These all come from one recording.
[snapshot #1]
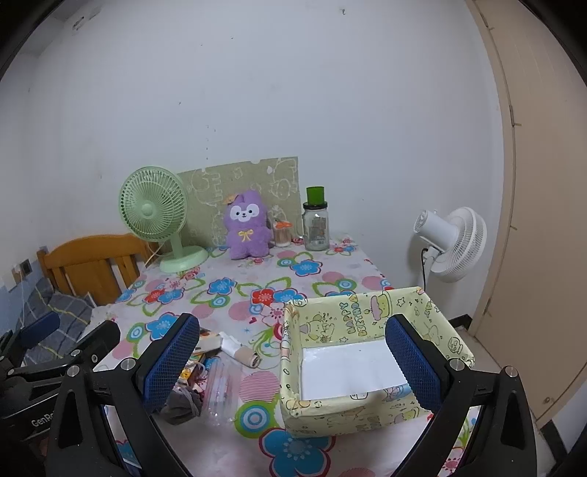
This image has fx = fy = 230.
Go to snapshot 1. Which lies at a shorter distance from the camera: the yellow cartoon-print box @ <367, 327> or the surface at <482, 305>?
The yellow cartoon-print box @ <367, 327>
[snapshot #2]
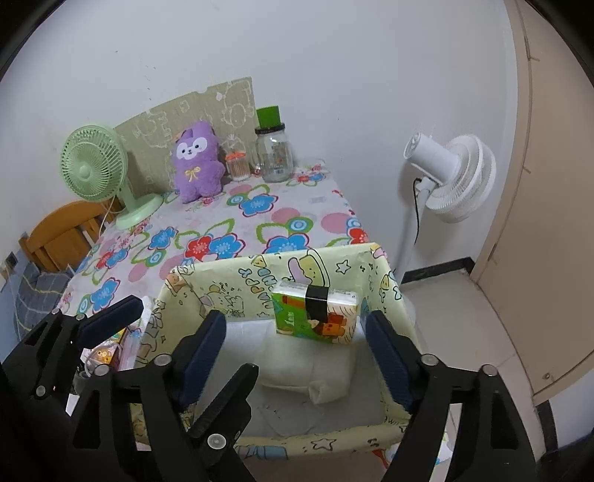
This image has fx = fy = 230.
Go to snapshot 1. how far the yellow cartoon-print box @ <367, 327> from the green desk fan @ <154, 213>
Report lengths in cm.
Approximately 55.5 cm
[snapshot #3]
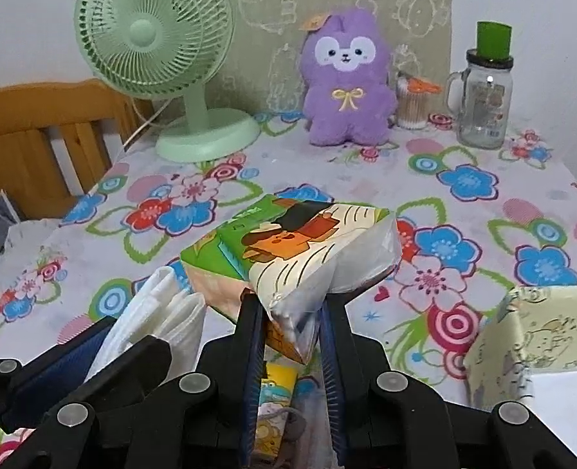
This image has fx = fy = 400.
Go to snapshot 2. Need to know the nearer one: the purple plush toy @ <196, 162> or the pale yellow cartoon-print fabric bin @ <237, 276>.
The pale yellow cartoon-print fabric bin
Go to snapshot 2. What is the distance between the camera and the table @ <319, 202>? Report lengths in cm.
Approximately 44.6 cm
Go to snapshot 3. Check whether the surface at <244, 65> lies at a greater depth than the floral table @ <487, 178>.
Yes
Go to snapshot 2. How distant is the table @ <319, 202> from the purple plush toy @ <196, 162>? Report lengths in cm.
Approximately 32.7 cm
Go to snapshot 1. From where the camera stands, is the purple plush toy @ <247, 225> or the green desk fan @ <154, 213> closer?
The green desk fan
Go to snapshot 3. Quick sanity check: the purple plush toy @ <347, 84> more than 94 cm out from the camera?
No
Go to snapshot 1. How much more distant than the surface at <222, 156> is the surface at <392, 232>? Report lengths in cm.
Approximately 14.4 cm
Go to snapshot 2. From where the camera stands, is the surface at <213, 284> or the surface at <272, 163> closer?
The surface at <213, 284>
